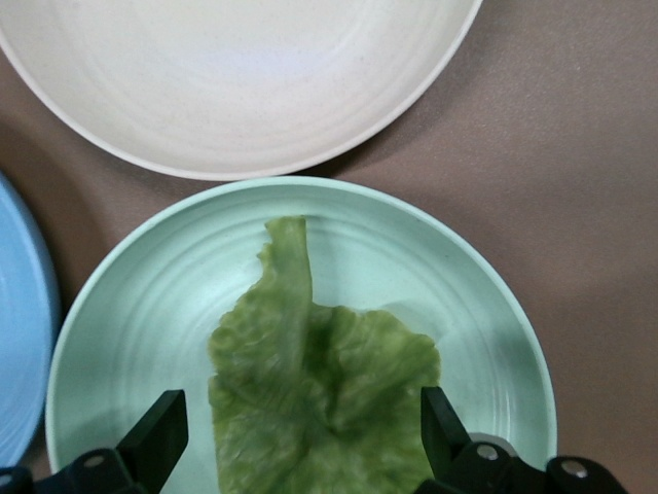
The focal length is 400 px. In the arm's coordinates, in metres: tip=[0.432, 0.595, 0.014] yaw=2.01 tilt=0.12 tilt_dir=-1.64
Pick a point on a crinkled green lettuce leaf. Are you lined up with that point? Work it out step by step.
Crinkled green lettuce leaf: pixel (319, 386)
Spot straight below the gripper: (305, 393)
Offset right in the picture ≈ 0.005 m
Offset up in the picture ≈ 0.004 m
Picture right, in the arm's axes = (cos(yaw), sin(yaw)) = (cos(2.01), sin(2.01)) = (-0.425, 0.905)
Picture up, in the arm's axes = (-sin(yaw), cos(yaw)) = (-0.905, -0.425)
Move = offset right · picture right + offset up · picture up = 0.005 · (-0.425, 0.905) + 0.004 · (-0.905, -0.425) = (-0.006, 0.003) m
Target = tip + move = (0.432, 0.595) + (-0.006, 0.003) = (0.426, 0.598) m
Distance to move = √((-0.006)² + 0.003²) = 0.007 m
Lined up (within 0.02 m)? 0.007 < 0.02, so yes
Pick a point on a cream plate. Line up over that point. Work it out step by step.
Cream plate: pixel (235, 82)
Spot straight below the gripper: (305, 393)
Offset right in the picture ≈ -0.028 m
Offset up in the picture ≈ 0.129 m
Picture right, in the arm's axes = (cos(yaw), sin(yaw)) = (cos(2.01), sin(2.01)) = (-0.425, 0.905)
Picture up, in the arm's axes = (-sin(yaw), cos(yaw)) = (-0.905, -0.425)
Move = offset right · picture right + offset up · picture up = -0.028 · (-0.425, 0.905) + 0.129 · (-0.905, -0.425) = (-0.105, -0.080) m
Target = tip + move = (0.432, 0.595) + (-0.105, -0.080) = (0.327, 0.515) m
Distance to move = √((-0.105)² + (-0.080)²) = 0.132 m
Lined up already (within 0.02 m)? 0.132 ≥ 0.02, so no
